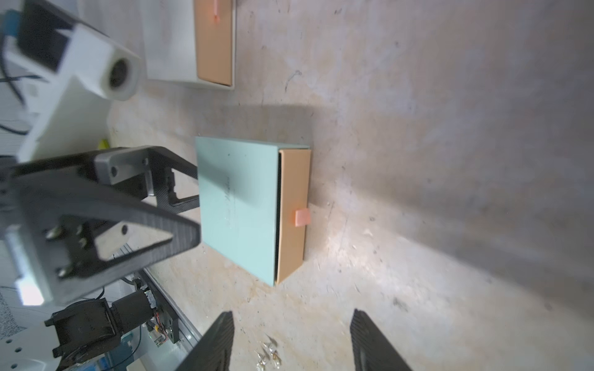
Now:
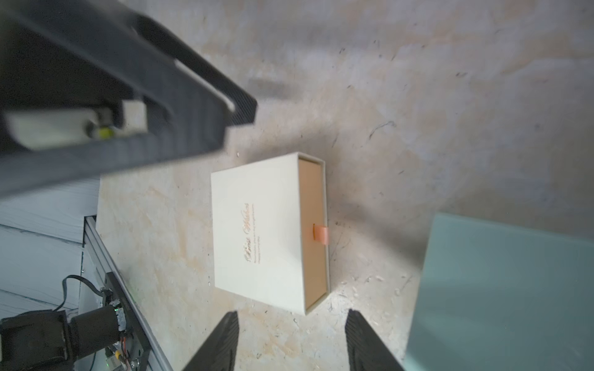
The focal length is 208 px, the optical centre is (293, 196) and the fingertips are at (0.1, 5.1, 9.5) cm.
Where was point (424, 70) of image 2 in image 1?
[312, 15]
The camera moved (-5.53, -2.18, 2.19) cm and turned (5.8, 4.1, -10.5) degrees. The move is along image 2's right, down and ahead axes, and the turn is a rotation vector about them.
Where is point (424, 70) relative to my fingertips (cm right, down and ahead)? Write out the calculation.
Match in image 1: (312, 15)
Lens distortion: small
Without the rotation = (312, 15) rotated by (-5.8, -4.1, 10.5) degrees = (324, 55)
Shift in x = 324 - 424 = -100 px
Pixels from centre = 324 - 293 = 31 px
Depth = (focal length · move right - pixels from centre · move ahead) / shift = (208 · (-5.53) - 31 · 2.19) / (-100) = (-1150.24 - 67.89) / (-100) = -1218.13 / (-100) = 12.2 cm
Right of the camera ≈ 7.7 cm
Down from the camera ≈ -6.9 cm
From the fingertips = (right, down, depth) - fingertips = (7.7, -6.9, 12.2) - (0.1, 5.1, 9.5) = (7.6, -12.0, 2.7) cm
Would closing now pinch that exact spot? no
